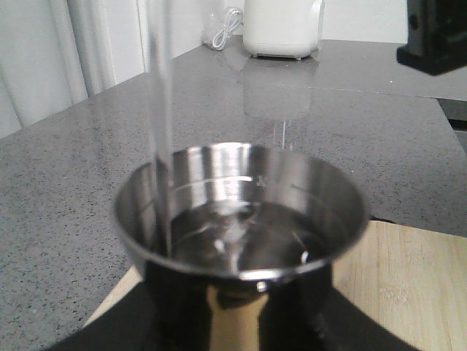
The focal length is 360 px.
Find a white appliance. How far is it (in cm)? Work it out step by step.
Position in the image: (281, 28)
Opposite edges: (244, 29), (321, 29)
Size in pixels = 321 - 244 = 77 px
True size ≈ 20.9 cm
Distance from the camera = focal length · true size / size in pixels = 360 · 20.9 / 77 = 97.7 cm
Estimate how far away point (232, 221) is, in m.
0.14
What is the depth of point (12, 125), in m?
0.54
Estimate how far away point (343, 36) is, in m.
1.25
